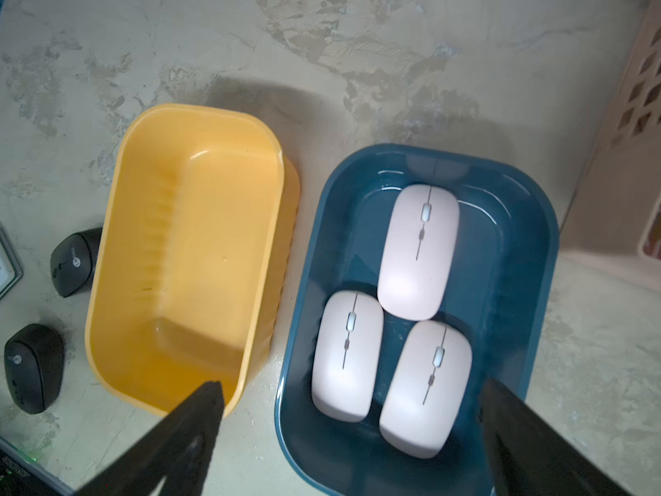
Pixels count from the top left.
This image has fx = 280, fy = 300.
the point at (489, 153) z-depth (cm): 24.1
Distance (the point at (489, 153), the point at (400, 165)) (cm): 9.3
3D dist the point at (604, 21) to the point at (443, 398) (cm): 33.3
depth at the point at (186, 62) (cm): 33.5
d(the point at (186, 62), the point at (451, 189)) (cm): 32.7
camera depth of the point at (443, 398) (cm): 22.2
